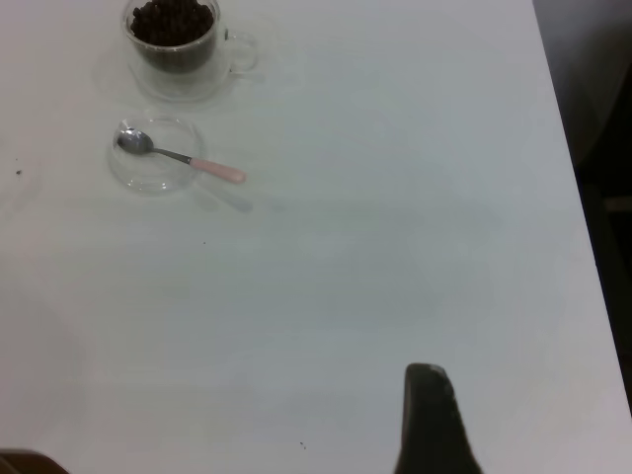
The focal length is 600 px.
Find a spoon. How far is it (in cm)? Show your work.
Location: (132, 140)
Opposite edges: (119, 136), (245, 178)
Apparent size = √((245 - 119)² + (178 - 136)²) = 133 px
Real size ≈ 12.5 cm
Distance from the camera = focal length · real size / apparent size = 600 · 12.5 / 133 = 56.4 cm
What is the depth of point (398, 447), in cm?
44.3
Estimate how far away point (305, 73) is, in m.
0.611
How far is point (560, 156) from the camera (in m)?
0.573
